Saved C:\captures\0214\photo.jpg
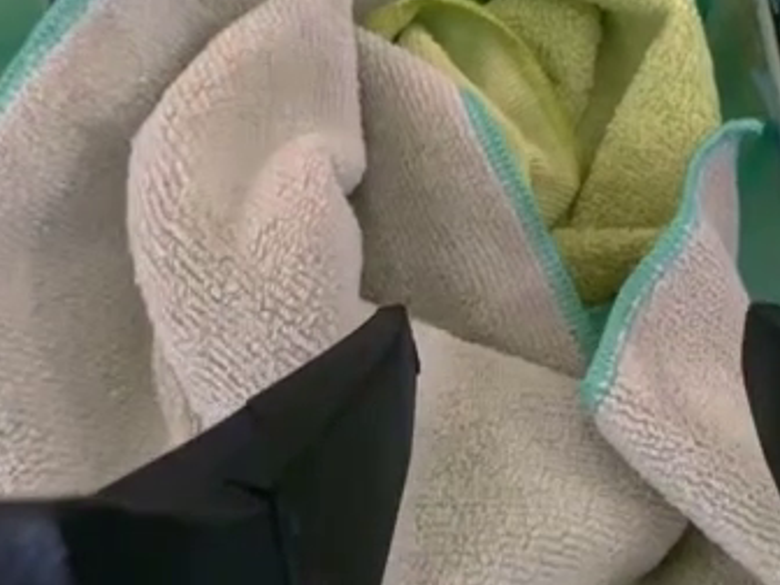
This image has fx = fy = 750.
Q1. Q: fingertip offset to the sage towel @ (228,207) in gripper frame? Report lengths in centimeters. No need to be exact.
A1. left by 7 centimeters / up by 1 centimeter / forward by 5 centimeters

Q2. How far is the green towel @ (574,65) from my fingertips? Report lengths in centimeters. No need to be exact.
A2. 16 centimeters

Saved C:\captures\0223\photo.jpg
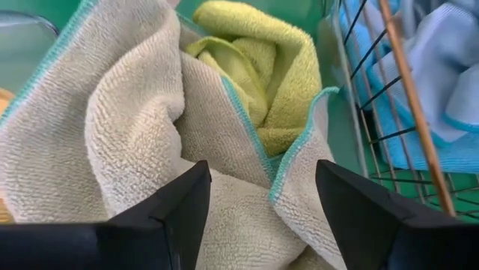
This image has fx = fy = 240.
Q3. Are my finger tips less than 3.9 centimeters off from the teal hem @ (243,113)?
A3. nope

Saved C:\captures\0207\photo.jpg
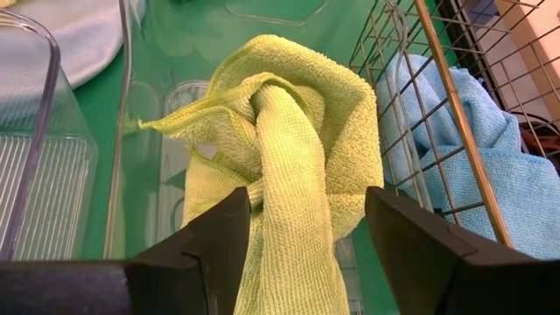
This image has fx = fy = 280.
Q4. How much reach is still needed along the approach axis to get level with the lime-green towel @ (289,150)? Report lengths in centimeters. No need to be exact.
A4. 4 centimeters

